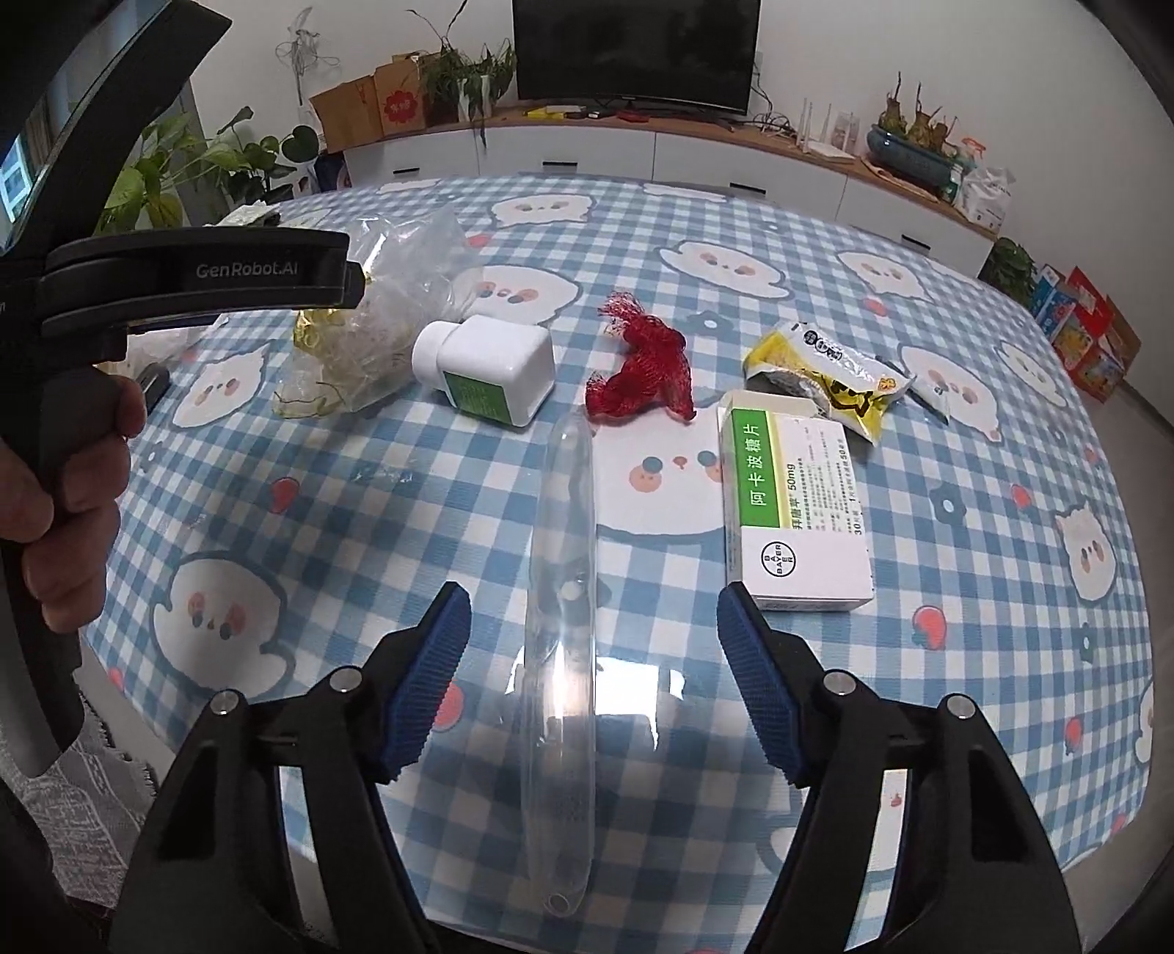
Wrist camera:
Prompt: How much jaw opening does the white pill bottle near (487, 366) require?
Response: ~5.1 centimeters

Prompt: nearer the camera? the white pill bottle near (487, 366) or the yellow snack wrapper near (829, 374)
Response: the white pill bottle

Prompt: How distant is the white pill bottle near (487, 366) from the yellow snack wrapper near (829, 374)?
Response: ~19.7 centimeters

